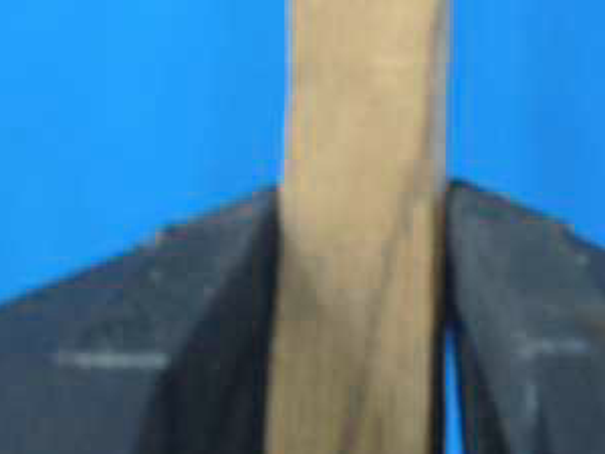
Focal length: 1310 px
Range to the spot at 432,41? 136 millimeters
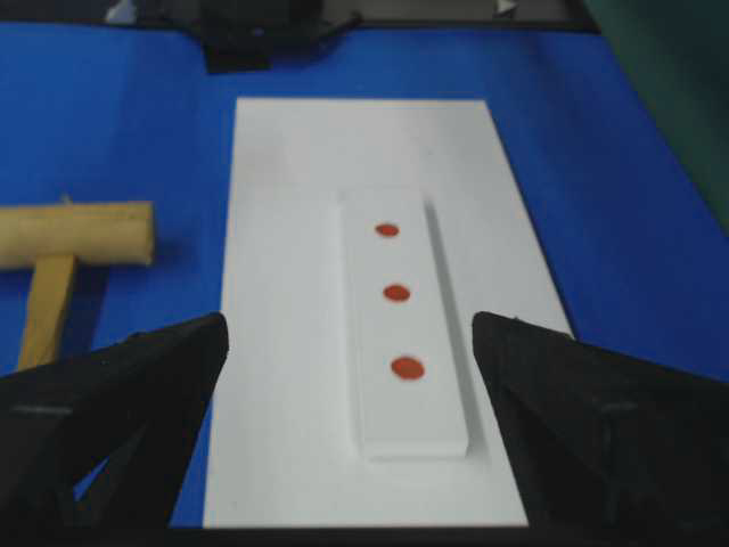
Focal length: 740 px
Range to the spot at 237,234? 506 millimeters
